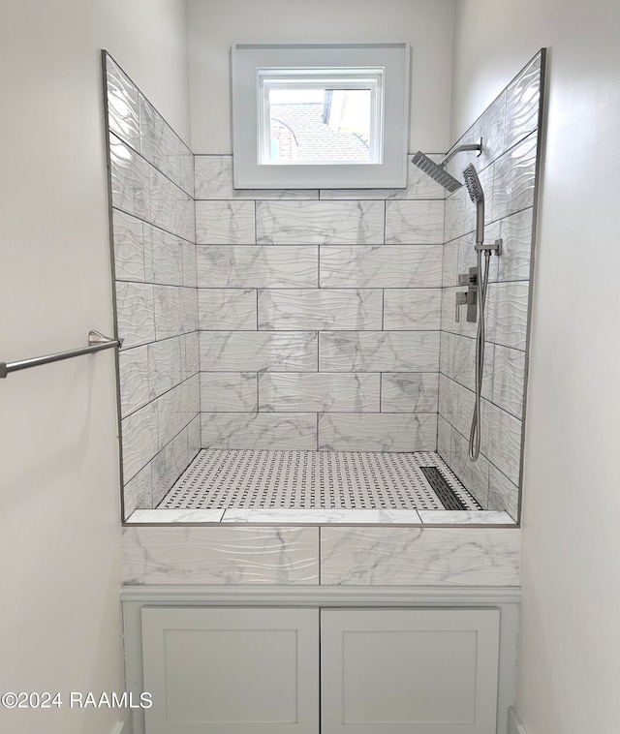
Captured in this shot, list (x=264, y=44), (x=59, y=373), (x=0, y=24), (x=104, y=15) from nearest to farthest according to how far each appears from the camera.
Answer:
(x=0, y=24), (x=59, y=373), (x=104, y=15), (x=264, y=44)

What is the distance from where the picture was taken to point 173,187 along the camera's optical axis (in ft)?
6.96

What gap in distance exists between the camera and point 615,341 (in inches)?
41.9

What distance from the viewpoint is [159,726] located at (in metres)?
1.67

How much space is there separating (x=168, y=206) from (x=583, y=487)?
5.38 feet

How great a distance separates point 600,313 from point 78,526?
125 centimetres

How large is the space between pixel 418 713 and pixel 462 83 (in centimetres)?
227

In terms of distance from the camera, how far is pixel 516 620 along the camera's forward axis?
1.64 meters

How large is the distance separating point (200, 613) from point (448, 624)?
74 centimetres

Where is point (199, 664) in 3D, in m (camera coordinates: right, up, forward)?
(-0.33, -0.89, 1.65)

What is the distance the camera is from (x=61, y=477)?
1.21 meters

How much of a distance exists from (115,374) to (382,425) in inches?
56.2

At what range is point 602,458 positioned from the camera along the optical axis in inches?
43.9

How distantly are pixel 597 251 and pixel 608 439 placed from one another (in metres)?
0.38

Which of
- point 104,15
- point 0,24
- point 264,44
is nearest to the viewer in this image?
point 0,24

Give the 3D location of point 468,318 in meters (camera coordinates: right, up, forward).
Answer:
(0.58, 0.18, 2.01)

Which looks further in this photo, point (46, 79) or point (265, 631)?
point (265, 631)

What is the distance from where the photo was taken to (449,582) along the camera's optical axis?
163cm

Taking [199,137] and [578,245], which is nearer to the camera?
[578,245]

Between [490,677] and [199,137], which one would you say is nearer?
[490,677]

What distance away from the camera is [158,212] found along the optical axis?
1911 mm

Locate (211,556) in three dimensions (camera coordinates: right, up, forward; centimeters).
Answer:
(-29, -56, 162)

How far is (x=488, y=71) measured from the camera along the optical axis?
186 centimetres
